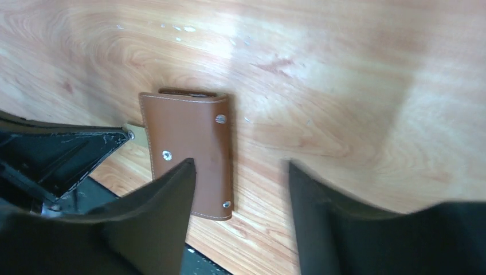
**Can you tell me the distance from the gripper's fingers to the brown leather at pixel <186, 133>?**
~6 cm

